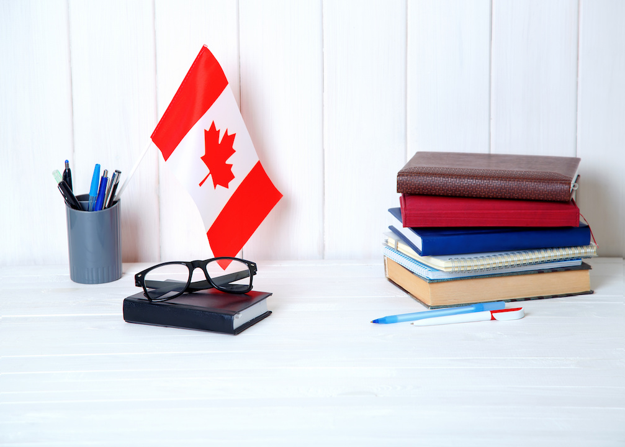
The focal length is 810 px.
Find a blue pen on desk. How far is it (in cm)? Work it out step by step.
Location: (442, 313)
Opposite edges: (371, 321), (505, 303)
Apparent size = √((505 - 371)² + (321 - 303)²) = 135 px
Physical size ≈ 13.8 cm
Depth = focal length · physical size / apparent size = 810 · 13.8 / 135 = 82.8 cm
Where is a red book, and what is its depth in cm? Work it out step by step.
Location: (484, 212)
Opposite edges: (402, 210), (578, 213)
Apparent size = √((578 - 402)² + (213 - 210)²) = 176 px
Physical size ≈ 18.9 cm
Depth = focal length · physical size / apparent size = 810 · 18.9 / 176 = 87.0 cm
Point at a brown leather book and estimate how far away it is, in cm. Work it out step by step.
Location: (489, 176)
Opposite edges: (396, 174), (575, 178)
Apparent size = √((575 - 396)² + (178 - 174)²) = 179 px
Physical size ≈ 19.5 cm
Depth = focal length · physical size / apparent size = 810 · 19.5 / 179 = 88.2 cm
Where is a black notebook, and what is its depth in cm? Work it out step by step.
Location: (200, 310)
Opposite edges: (123, 310), (270, 311)
Apparent size = √((270 - 123)² + (311 - 310)²) = 147 px
Physical size ≈ 14.8 cm
Depth = focal length · physical size / apparent size = 810 · 14.8 / 147 = 81.6 cm
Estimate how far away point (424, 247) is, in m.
0.858
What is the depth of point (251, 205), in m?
1.040
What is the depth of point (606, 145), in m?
1.067
